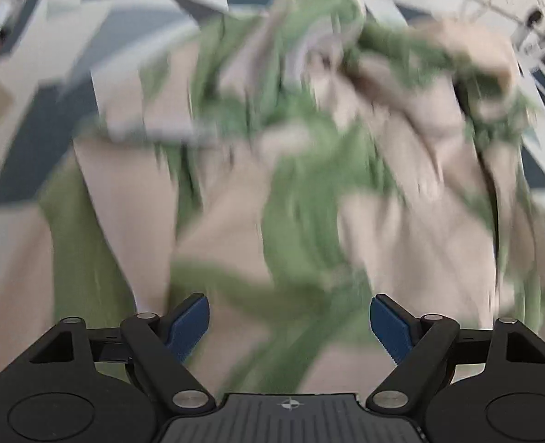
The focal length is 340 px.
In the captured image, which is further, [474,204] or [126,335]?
[474,204]

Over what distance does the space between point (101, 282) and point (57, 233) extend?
45 millimetres

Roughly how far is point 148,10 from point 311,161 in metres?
0.27

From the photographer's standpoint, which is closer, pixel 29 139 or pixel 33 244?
pixel 33 244

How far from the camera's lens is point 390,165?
24.5 cm

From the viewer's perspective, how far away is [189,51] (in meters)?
0.20

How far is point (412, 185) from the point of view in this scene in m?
0.24

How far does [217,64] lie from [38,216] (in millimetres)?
152

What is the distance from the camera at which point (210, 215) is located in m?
0.20

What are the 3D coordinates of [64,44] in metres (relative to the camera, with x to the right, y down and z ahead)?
(-0.215, -0.180, 0.271)

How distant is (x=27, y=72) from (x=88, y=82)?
0.270 feet

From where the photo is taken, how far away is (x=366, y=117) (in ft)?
0.86

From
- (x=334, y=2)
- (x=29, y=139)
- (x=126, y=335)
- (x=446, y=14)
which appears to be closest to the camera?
(x=126, y=335)

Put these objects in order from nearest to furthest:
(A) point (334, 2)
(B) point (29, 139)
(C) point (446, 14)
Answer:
(A) point (334, 2)
(B) point (29, 139)
(C) point (446, 14)

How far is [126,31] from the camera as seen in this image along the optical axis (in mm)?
289

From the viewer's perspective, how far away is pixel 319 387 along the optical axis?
0.17 m

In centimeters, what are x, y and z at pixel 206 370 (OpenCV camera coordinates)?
(-3.5, 7.8, 16.7)

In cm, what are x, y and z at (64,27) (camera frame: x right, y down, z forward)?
(-23.2, -21.2, 28.3)

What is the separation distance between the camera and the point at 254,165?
220mm

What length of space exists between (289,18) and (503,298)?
0.808ft

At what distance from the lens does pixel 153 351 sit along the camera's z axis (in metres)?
0.08

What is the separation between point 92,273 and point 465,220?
0.26 meters

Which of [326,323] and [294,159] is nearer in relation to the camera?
[326,323]
